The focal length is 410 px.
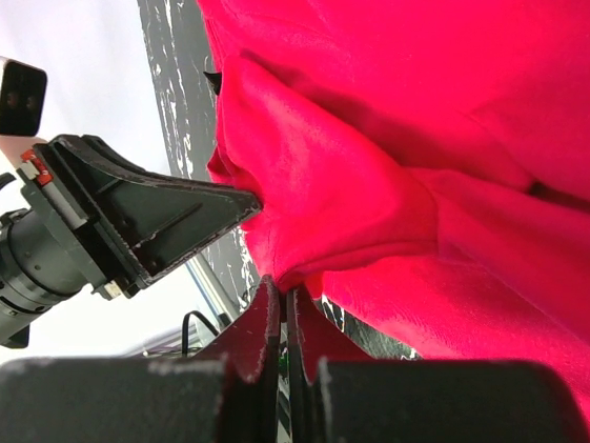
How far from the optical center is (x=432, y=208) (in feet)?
0.430

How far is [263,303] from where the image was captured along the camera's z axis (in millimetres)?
112

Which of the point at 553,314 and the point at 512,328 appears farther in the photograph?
the point at 512,328

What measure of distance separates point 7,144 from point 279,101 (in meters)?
0.172

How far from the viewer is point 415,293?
15.5 cm

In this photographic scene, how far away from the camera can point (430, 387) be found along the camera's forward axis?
3.2 cm

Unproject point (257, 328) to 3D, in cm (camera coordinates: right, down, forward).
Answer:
(-0.9, 2.5, 9.4)

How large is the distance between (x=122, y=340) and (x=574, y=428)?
82.6 centimetres

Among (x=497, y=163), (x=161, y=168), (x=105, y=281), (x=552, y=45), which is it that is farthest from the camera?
(x=161, y=168)

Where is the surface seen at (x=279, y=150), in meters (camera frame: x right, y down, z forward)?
(-0.008, -0.035, 0.206)

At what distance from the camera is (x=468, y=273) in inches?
5.36

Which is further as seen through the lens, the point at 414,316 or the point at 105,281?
the point at 105,281

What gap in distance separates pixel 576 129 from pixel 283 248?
8.9cm

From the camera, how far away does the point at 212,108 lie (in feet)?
1.092

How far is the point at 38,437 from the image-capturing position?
2.9 centimetres

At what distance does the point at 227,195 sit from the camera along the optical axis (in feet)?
0.772

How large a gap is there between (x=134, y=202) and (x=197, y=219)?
37mm

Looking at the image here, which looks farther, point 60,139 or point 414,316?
point 60,139

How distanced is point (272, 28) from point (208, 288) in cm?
45.3

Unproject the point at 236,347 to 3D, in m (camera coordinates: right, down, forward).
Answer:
(-0.012, 0.025, 0.081)

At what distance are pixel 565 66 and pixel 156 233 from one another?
8.07 inches

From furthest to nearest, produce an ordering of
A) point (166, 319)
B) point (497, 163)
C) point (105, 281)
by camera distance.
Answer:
point (166, 319) > point (105, 281) > point (497, 163)

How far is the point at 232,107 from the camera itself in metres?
0.227
